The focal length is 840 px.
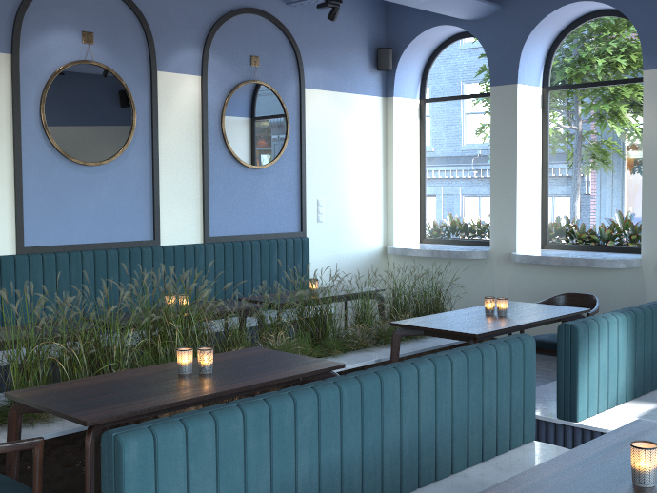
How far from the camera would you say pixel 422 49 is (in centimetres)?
950

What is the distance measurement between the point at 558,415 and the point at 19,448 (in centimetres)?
260

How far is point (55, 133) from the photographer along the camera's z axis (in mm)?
6726

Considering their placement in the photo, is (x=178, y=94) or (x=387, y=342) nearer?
(x=387, y=342)

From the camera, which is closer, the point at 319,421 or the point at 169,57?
the point at 319,421

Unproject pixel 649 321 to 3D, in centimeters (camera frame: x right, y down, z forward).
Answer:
(184, 43, 481)

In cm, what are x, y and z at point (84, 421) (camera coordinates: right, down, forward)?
(-93, 67, 325)

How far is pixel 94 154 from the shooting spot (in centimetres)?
698

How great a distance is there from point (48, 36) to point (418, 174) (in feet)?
15.2

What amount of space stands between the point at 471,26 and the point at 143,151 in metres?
3.69

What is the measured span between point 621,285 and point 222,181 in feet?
12.5

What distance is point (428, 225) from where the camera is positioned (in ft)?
32.4

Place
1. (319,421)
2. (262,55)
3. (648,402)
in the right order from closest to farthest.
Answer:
1. (319,421)
2. (648,402)
3. (262,55)

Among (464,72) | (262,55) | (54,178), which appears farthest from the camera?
(464,72)

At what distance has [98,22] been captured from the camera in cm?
696

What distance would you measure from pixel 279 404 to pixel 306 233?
597 centimetres

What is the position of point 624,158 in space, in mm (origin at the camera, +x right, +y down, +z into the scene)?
(2873, -856, 8137)

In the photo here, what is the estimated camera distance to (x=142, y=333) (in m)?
5.16

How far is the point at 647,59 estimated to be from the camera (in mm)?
7414

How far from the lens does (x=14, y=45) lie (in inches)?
254

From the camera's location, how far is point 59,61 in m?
6.73

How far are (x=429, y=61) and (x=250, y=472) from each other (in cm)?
769
